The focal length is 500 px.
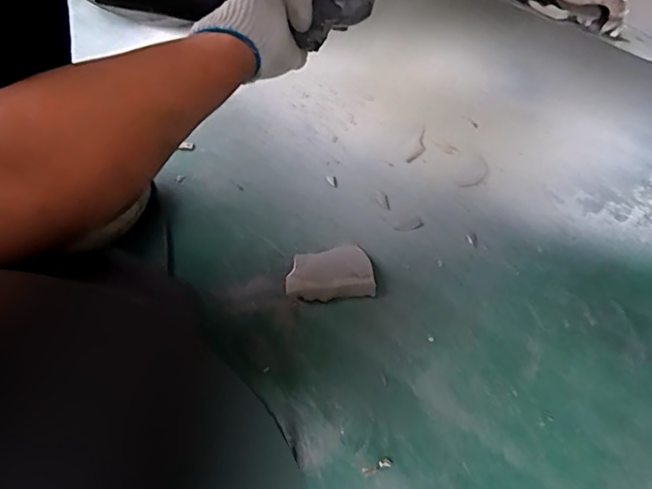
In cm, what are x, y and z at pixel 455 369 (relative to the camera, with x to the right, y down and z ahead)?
(13.8, 13.3, 53.4)

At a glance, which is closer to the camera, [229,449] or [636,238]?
[229,449]

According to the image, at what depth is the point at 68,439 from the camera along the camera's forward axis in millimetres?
450

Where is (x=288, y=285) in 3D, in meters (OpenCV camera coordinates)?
(-0.043, 0.047, 0.583)

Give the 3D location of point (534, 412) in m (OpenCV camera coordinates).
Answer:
(0.213, 0.172, 0.512)

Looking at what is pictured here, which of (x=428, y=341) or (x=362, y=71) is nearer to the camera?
(x=428, y=341)

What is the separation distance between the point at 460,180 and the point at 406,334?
22.6 centimetres

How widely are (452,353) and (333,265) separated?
0.545 ft

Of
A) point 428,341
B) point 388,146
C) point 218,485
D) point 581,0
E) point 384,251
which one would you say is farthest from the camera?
point 388,146

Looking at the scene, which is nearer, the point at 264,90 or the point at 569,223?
the point at 569,223

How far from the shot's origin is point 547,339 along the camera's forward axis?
0.545m

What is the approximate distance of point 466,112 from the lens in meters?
0.706

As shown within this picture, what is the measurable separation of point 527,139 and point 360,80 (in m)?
0.254

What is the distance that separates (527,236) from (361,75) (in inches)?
13.54

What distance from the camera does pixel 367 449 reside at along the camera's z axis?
50.5 centimetres

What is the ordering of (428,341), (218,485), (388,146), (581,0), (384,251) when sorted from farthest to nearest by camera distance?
(388,146), (384,251), (428,341), (218,485), (581,0)

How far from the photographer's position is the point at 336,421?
1.706 feet

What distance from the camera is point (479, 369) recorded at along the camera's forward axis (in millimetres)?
533

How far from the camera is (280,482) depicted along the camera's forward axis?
0.525m

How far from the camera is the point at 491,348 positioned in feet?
1.776

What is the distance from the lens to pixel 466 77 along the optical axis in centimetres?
73.9

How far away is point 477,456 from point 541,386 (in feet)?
0.331

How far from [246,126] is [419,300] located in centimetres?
35.2
